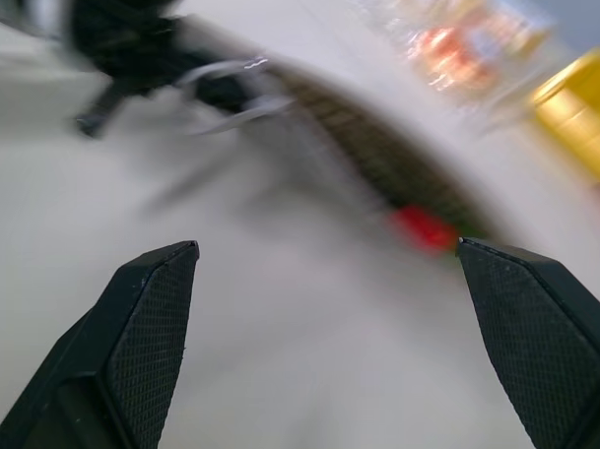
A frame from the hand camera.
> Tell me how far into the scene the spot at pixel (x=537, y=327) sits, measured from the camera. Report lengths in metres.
0.070 metres.
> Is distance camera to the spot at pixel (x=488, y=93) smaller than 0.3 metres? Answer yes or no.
No.
